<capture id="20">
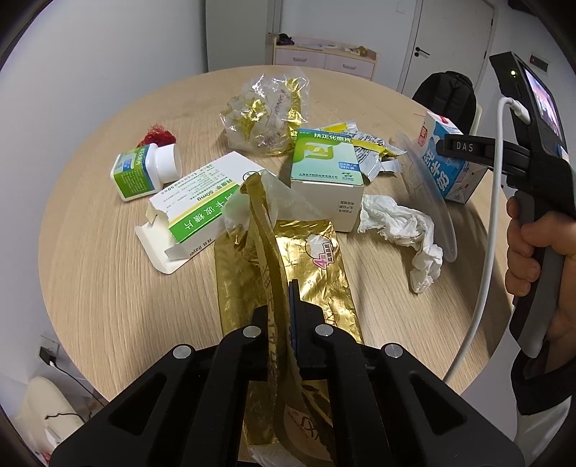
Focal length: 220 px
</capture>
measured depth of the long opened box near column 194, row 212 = 14.3 centimeters
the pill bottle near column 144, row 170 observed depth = 15.6 centimeters
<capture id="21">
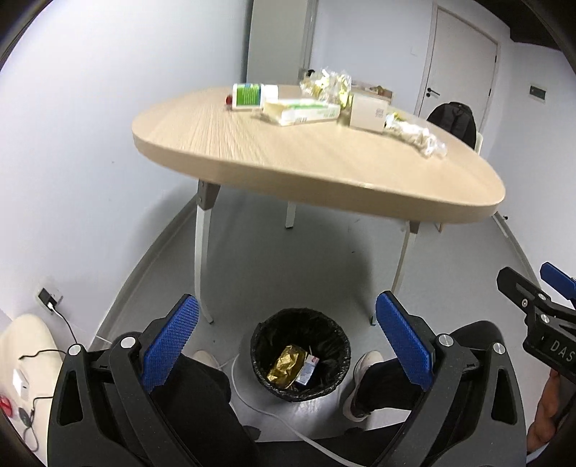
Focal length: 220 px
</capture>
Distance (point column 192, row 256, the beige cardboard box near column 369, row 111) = 95.9 centimeters
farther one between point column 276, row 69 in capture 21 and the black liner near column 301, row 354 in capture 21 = point column 276, row 69 in capture 21
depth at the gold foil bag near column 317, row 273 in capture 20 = 13.6 centimeters
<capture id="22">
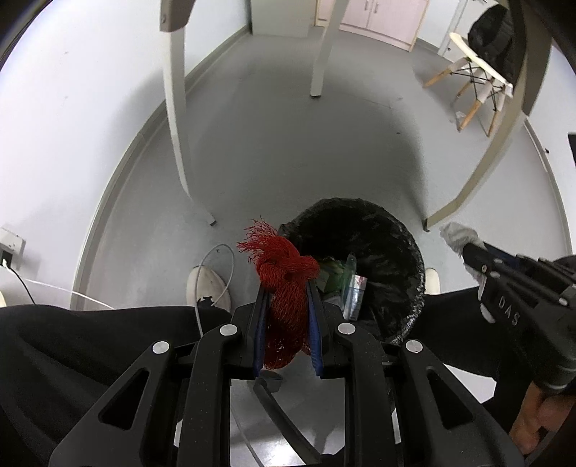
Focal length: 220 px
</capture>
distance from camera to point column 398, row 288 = 34.3 centimeters
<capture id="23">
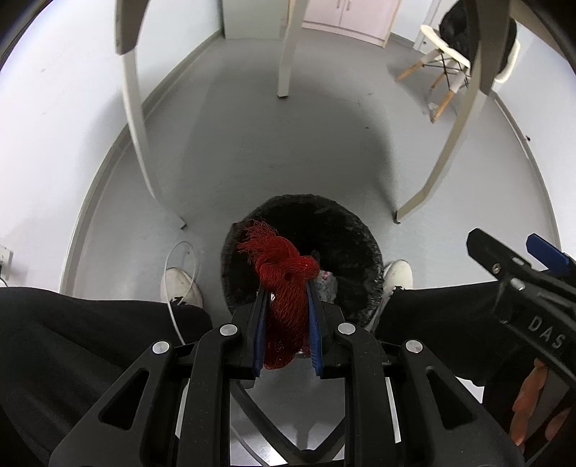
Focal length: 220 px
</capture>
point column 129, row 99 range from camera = 21.2 centimeters
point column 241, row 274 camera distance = 35.0 centimeters
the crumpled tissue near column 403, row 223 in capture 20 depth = 14.9 centimeters
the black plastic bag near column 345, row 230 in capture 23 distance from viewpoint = 36.8 centimeters
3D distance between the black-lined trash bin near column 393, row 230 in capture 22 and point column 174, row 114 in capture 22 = 38.6 centimeters
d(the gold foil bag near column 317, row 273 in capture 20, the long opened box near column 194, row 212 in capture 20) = 9.2 centimeters
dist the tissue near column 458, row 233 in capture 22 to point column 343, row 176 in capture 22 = 52.5 centimeters
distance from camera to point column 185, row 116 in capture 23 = 70.9 centimeters
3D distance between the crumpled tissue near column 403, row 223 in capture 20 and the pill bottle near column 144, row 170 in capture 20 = 21.4 centimeters
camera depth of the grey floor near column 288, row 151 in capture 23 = 67.6 centimeters
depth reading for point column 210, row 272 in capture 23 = 53.5 centimeters
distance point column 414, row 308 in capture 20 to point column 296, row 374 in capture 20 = 10.7 centimeters
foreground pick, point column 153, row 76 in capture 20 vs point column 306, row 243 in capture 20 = point column 306, row 243 in capture 20
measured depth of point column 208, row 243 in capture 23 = 55.9 centimeters
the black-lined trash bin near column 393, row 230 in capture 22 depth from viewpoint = 33.3 centimeters
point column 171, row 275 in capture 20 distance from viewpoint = 13.7 centimeters
